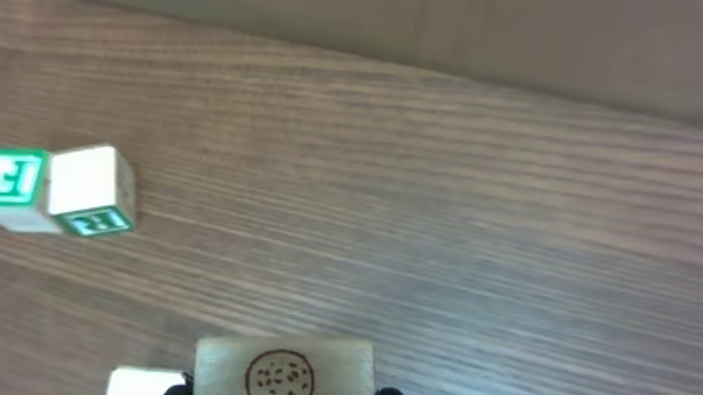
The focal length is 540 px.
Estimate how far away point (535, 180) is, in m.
0.26
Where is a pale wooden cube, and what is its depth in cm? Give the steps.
Pixel: (94, 180)
Endpoints: (92, 147), (92, 236)
Apparent size = 236 - 147 = 89 px
True size: about 4.3 cm
Depth = focal length * true size / apparent size = 540 * 4.3 / 89 = 26.1 cm
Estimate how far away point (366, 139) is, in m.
0.27
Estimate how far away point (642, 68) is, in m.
0.25
